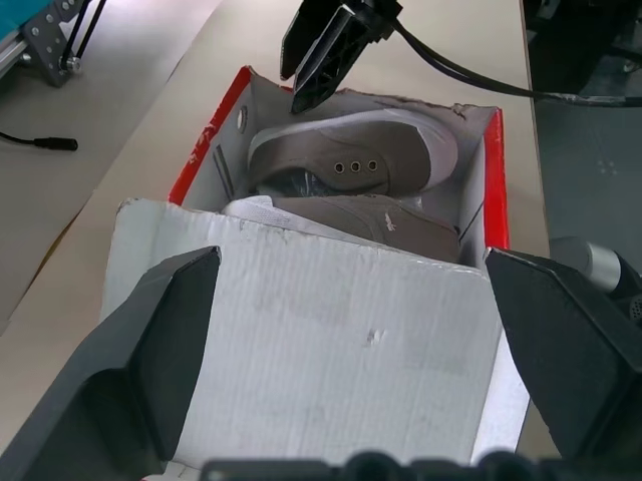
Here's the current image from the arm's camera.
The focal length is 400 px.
In the real scene, the surface at <632, 406> and the surface at <300, 397> are separated by 150 mm, point to point.
In this image, the depth of the surface at <401, 388> is roughly 186 mm.
The estimated depth of the surface at <300, 397> from the camera is 189 mm.
The straight-line distance between the surface at <308, 312> and the surface at <464, 418> is 89 mm.
From the lens, the surface at <464, 418> is about 184 mm away.
Comparing the surface at <632, 406> with the surface at <356, 321>, the object at greater depth is the surface at <356, 321>.
